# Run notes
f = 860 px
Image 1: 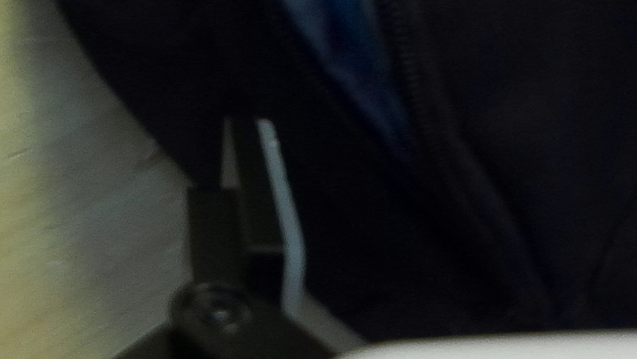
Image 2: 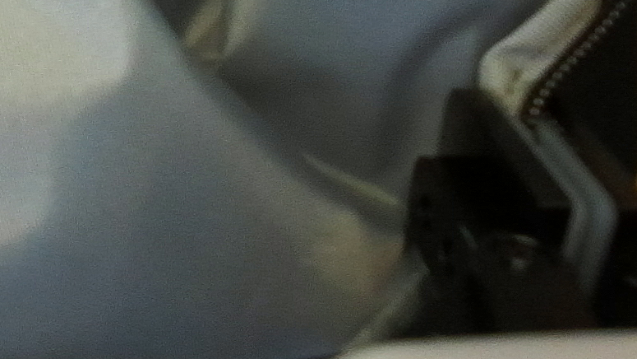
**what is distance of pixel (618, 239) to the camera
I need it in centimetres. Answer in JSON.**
{"result_cm": 12.8}

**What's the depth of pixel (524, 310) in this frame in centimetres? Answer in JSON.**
{"result_cm": 11.6}

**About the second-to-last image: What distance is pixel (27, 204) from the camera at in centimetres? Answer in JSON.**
{"result_cm": 28.7}

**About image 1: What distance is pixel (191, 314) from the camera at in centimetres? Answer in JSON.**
{"result_cm": 11.4}

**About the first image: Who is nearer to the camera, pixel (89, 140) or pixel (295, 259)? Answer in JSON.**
{"result": "pixel (295, 259)"}

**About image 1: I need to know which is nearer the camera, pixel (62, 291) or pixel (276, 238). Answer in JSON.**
{"result": "pixel (276, 238)"}

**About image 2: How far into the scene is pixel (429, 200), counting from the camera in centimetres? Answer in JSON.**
{"result_cm": 14.9}

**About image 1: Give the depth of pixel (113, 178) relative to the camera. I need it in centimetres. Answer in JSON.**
{"result_cm": 30.7}

